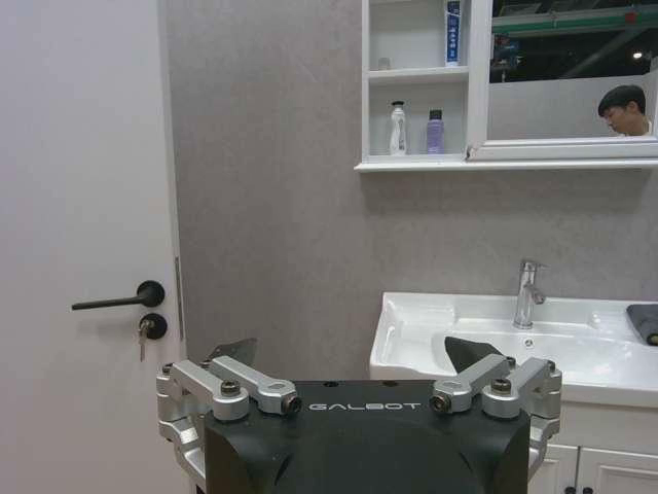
pixel [68, 261] observed depth - 730 mm
measured distance pixel [117, 72] to pixel [87, 245] - 307 mm
depth reading for pixel [57, 239] - 722 mm
